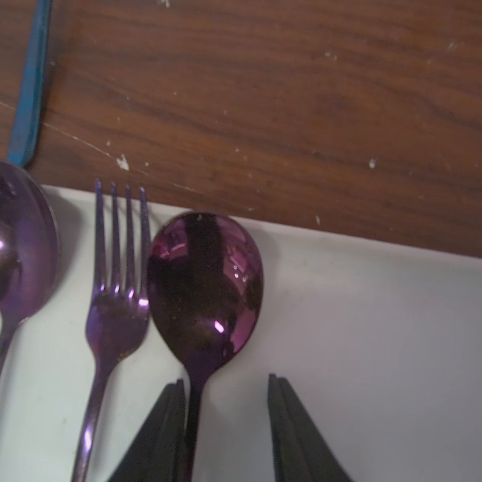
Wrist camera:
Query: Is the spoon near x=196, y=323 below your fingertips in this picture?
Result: no
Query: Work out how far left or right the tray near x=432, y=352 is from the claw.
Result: 7.4 centimetres right
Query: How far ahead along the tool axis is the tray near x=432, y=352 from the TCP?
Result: ~0.5 centimetres
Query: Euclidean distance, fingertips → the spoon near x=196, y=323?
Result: ~3.0 centimetres
